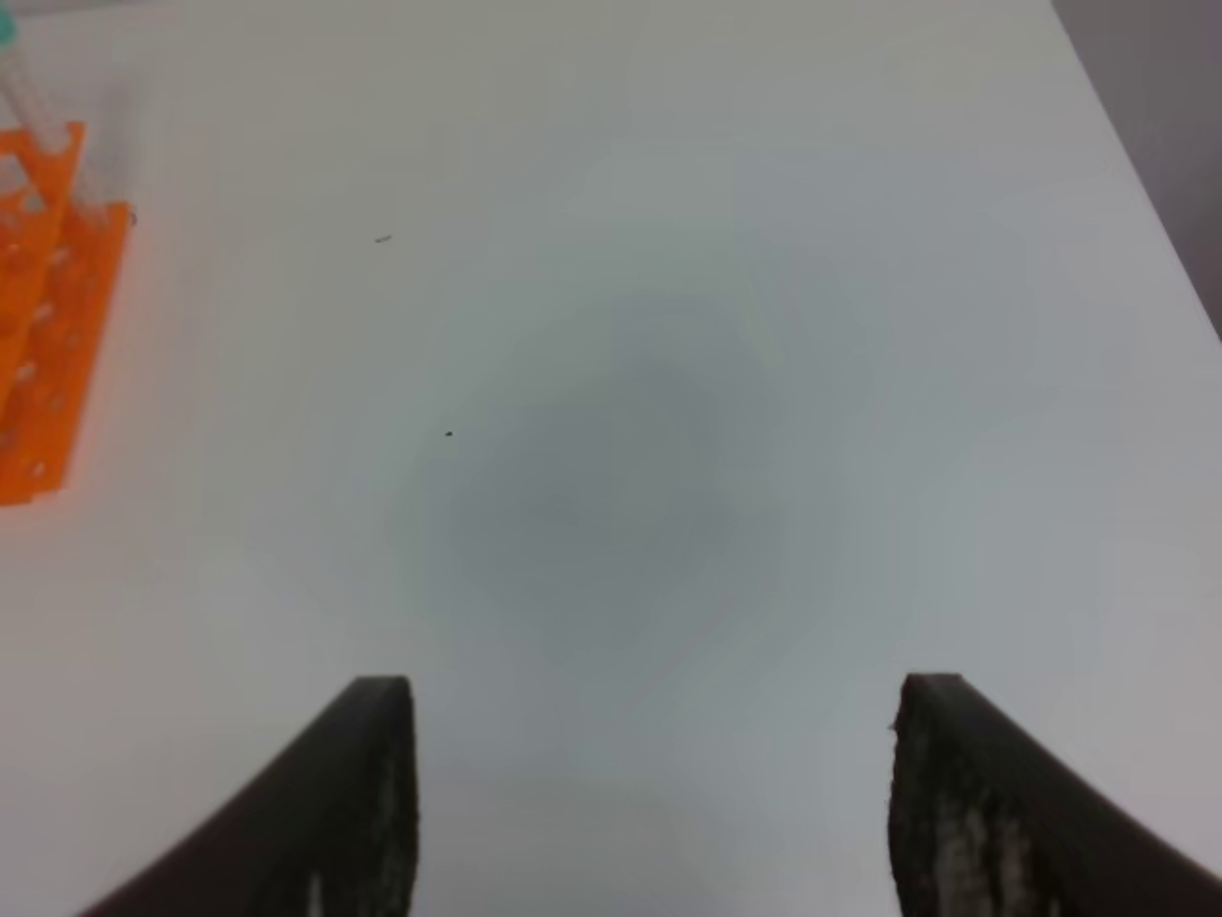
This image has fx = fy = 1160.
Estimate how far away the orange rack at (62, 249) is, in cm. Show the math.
True span ~ 14.8 cm
Edge pixels: (64, 149), (64, 478)
Apparent span = 478 - 149 = 329 px
Depth = focal length * true span / apparent span = 1160 * 14.8 / 329 = 52.2 cm
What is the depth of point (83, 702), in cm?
41.4
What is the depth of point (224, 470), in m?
0.470
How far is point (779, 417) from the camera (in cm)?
46.5
